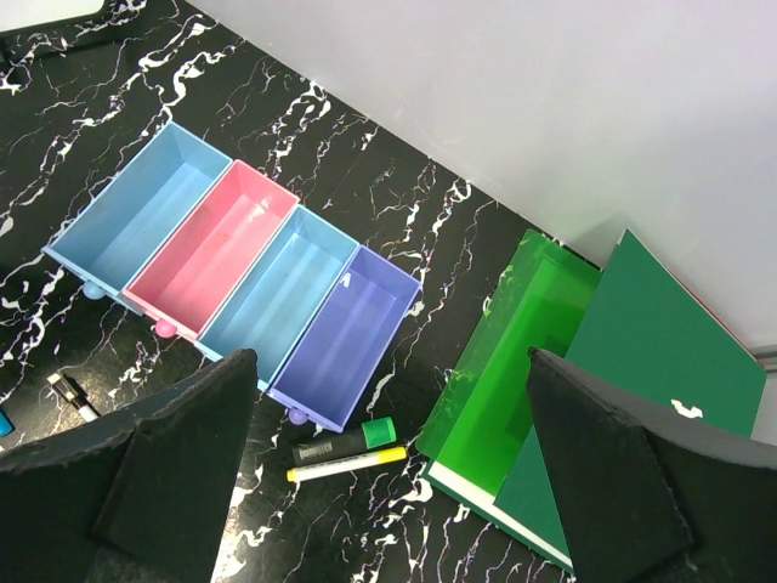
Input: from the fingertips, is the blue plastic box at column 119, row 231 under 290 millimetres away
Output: No.
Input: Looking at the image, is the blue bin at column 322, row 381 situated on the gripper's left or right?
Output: Left.
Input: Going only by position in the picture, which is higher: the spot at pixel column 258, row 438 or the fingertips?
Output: The fingertips.
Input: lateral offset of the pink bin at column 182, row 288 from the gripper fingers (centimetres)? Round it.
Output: Left 21 centimetres.
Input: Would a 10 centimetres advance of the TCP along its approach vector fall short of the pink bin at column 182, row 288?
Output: Yes.
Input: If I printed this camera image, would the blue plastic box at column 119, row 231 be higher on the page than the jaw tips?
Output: Yes.
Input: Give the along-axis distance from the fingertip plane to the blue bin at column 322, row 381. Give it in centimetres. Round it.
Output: 18 centimetres.
